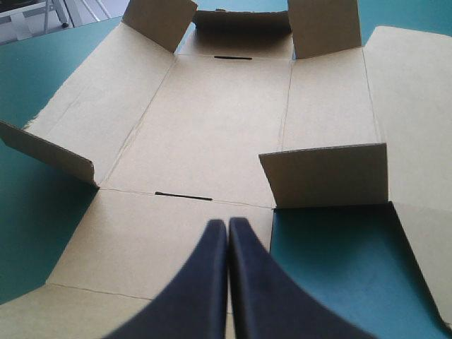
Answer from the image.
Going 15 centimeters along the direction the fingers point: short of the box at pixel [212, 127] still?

Yes.

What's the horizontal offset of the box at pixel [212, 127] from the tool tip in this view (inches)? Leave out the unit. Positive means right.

-0.4

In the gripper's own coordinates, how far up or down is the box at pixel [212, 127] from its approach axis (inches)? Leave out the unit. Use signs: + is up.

-1.9

